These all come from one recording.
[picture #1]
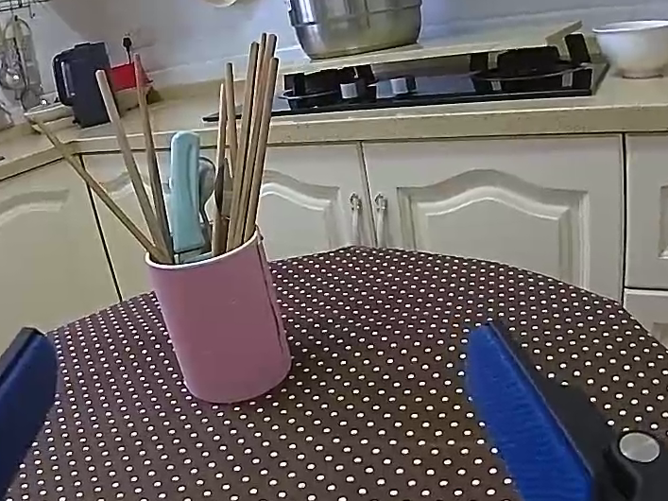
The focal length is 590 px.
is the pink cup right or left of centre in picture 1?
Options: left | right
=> left
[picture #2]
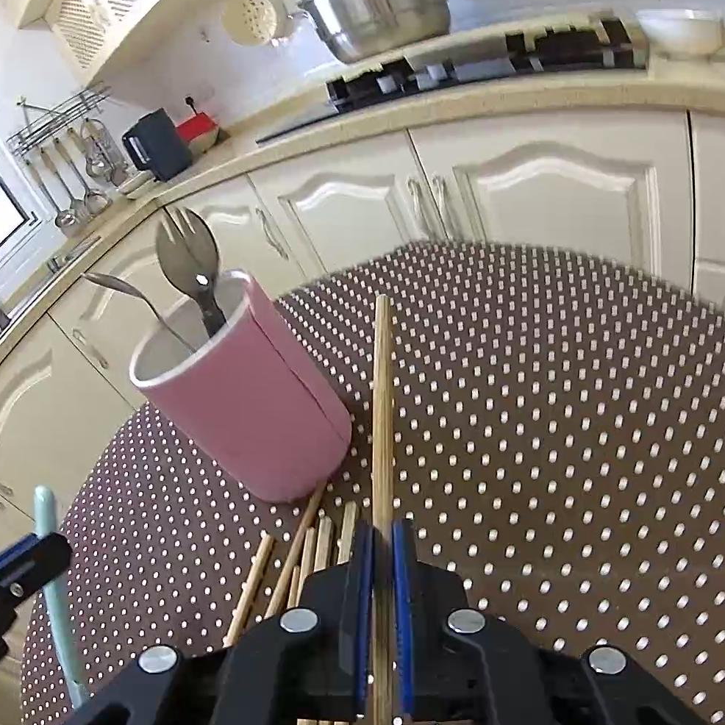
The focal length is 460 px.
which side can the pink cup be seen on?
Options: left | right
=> left
